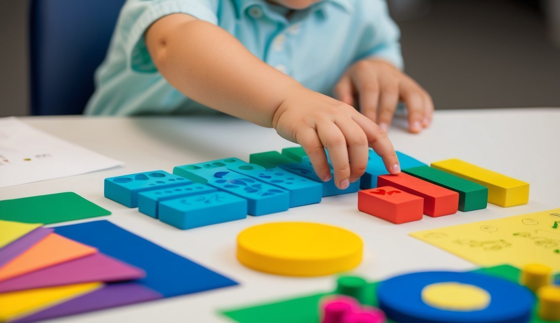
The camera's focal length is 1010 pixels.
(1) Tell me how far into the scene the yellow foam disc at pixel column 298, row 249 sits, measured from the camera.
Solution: ~68.7 cm
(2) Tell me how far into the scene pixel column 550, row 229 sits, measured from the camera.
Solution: ~77.3 cm
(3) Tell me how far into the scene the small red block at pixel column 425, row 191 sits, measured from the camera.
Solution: ~81.0 cm
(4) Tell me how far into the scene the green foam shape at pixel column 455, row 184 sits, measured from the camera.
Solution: ~83.5 cm
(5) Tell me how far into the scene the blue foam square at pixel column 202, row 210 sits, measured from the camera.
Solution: ~74.8 cm
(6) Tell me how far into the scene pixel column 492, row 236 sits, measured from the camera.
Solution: ~75.1 cm
